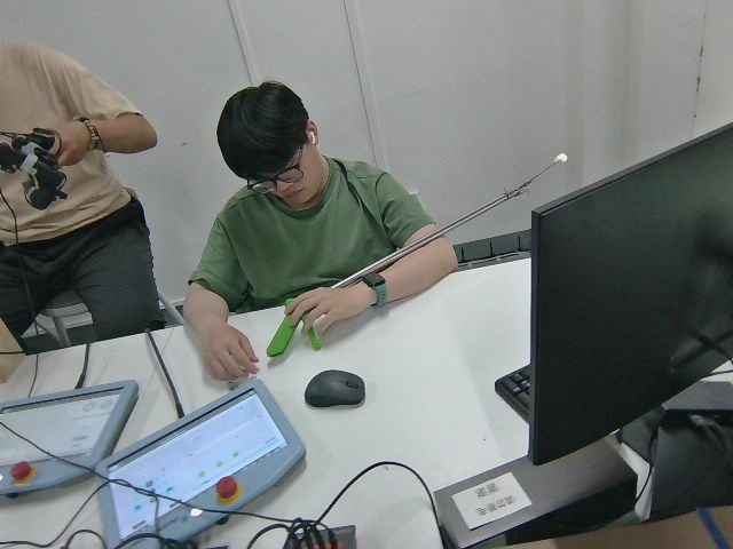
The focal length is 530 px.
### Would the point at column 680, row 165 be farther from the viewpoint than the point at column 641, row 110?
No

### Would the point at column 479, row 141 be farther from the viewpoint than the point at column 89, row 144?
Yes

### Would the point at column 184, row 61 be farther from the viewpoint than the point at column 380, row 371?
Yes

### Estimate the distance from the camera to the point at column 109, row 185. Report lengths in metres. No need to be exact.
~1.5 meters

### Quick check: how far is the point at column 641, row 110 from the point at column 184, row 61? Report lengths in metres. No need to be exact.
~1.7 meters

